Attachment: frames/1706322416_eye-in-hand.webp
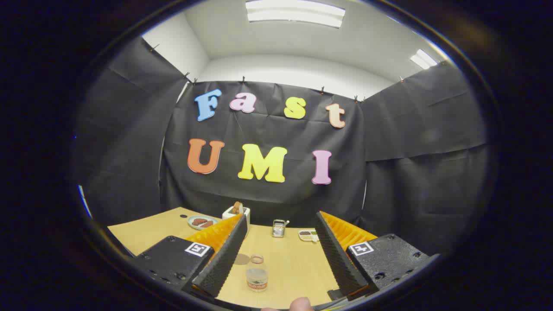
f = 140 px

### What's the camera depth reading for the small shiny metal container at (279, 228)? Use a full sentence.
The image puts the small shiny metal container at (279, 228) at a depth of 0.765 m.

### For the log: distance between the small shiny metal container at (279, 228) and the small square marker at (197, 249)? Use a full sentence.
The straight-line distance between the small shiny metal container at (279, 228) and the small square marker at (197, 249) is 0.811 m.

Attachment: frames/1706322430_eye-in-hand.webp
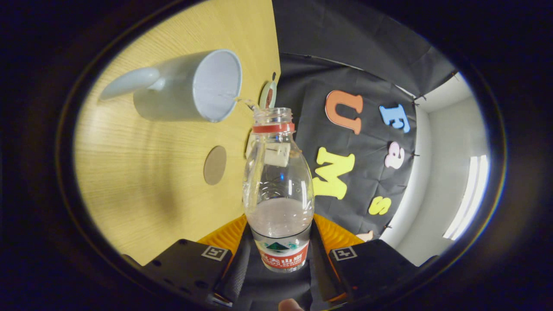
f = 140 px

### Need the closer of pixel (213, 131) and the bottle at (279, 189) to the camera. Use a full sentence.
Between the bottle at (279, 189) and pixel (213, 131), the nearer to the camera turns out to be the bottle at (279, 189).

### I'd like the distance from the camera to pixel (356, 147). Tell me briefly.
The camera is separated from pixel (356, 147) by 0.902 m.

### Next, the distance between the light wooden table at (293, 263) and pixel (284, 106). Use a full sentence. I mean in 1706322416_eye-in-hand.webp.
Measured point to point, the light wooden table at (293, 263) and pixel (284, 106) are 1.316 m apart.

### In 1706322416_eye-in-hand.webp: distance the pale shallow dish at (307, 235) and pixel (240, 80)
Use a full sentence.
distance from the pale shallow dish at (307, 235) to pixel (240, 80) is roughly 1.856 m

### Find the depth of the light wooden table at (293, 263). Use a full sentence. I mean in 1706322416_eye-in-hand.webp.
The light wooden table at (293, 263) lies at roughly 0.463 m from the camera.

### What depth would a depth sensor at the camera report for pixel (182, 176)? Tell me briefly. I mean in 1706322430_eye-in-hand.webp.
The distance between the lens and pixel (182, 176) is 0.222 m.

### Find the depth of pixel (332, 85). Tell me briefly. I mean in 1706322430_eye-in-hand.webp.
The z-distance from the camera to pixel (332, 85) is 0.851 m.

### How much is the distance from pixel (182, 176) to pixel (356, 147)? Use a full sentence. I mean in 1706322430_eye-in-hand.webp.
Measured in 3D, the distance from pixel (182, 176) to pixel (356, 147) is 1.003 m.

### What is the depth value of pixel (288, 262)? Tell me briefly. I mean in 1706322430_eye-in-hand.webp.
The camera is separated from pixel (288, 262) by 0.108 m.

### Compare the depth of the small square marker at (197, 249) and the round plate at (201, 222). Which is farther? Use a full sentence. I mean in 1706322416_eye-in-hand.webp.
Between the small square marker at (197, 249) and the round plate at (201, 222), the object deeper in the scene is the round plate.

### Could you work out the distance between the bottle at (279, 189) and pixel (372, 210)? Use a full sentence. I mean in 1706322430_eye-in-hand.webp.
Between the bottle at (279, 189) and pixel (372, 210), the distance is 1.262 m.

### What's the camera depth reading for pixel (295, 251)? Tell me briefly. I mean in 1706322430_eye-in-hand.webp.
The camera's distance to pixel (295, 251) comes out to 0.105 m.

